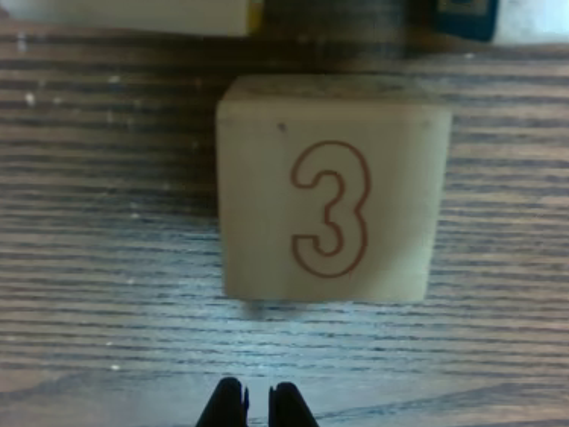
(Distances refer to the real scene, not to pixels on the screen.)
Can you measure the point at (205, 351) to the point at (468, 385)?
Approximately 2.5 inches
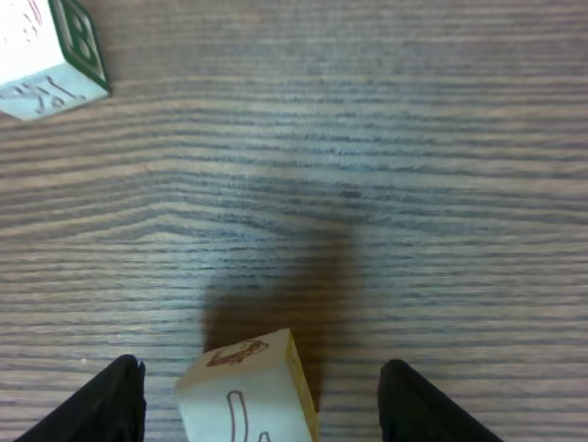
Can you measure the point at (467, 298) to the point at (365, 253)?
Approximately 1.3 inches
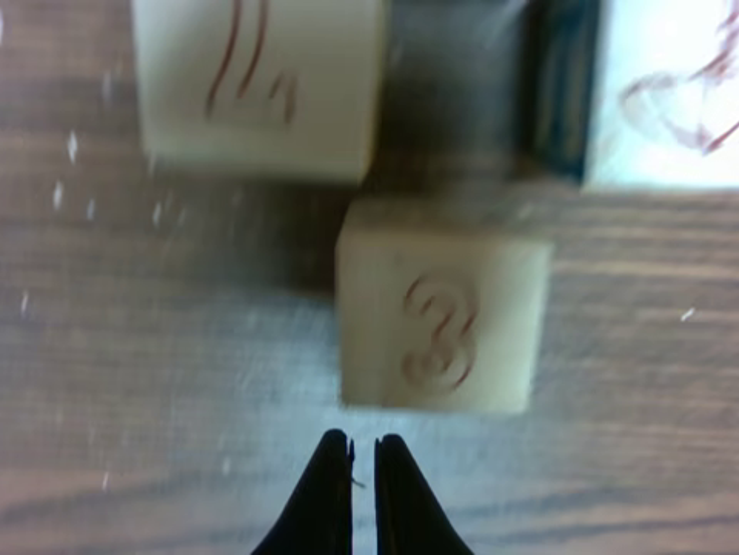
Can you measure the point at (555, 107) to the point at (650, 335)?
Approximately 2.2 inches
